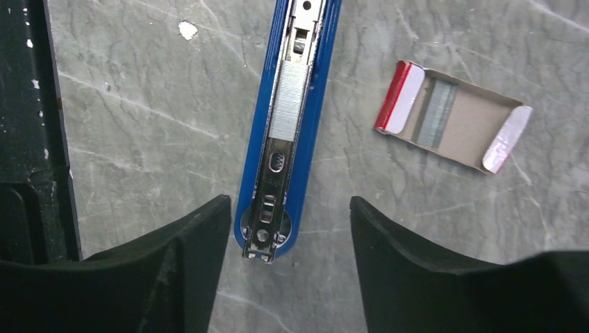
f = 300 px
Q: I need the approach-axis distance from the fingertips to the box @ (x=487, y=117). [cm] No need to be exact. Leave out the unit.
A: 4
Q: Is the box on the left or right of the gripper as seen in the photo?
A: right
